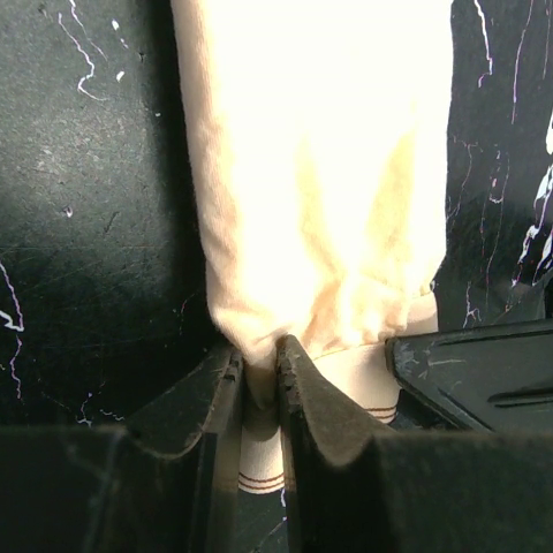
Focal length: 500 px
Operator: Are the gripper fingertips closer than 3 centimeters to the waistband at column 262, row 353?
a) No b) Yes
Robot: b
